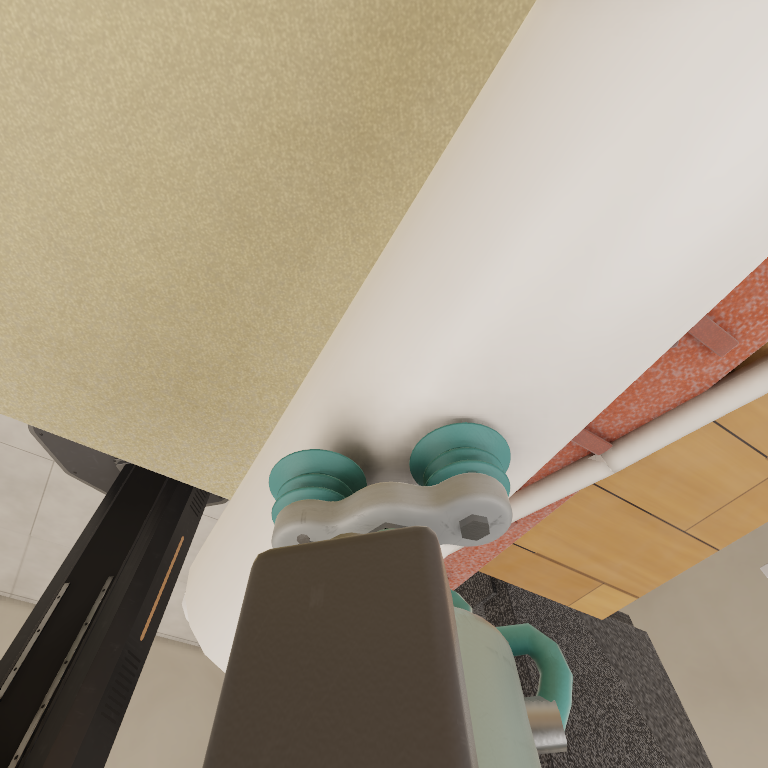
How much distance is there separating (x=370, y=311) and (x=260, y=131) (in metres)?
0.22

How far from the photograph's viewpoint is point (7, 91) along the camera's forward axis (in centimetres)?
28.5

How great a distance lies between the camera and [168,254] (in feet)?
1.14

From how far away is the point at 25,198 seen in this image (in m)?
0.32

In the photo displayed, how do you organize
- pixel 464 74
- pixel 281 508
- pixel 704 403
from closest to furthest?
pixel 281 508 < pixel 464 74 < pixel 704 403

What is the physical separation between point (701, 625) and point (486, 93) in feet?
6.54

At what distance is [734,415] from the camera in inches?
18.10

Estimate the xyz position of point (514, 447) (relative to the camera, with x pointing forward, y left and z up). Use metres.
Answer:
(0.148, -0.043, -0.021)

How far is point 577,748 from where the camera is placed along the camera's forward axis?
0.76 m

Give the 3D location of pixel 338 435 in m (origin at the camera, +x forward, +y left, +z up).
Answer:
(0.163, 0.016, -0.019)

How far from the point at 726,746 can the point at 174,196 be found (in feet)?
6.53

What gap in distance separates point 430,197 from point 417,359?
0.05 metres

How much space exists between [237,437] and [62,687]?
0.57 meters

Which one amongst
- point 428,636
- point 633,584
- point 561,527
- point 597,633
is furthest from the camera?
point 597,633

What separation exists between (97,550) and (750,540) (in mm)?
1940

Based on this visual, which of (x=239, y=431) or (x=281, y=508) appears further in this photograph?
(x=239, y=431)

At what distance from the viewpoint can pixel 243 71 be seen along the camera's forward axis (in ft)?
0.93

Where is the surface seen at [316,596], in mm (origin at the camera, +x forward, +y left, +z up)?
(67, 10, -31)

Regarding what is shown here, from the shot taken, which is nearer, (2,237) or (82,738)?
(2,237)

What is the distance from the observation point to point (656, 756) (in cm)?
85.1

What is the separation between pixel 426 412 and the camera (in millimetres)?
144

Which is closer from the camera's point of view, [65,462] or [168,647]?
[65,462]

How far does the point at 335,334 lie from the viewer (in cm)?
17.7
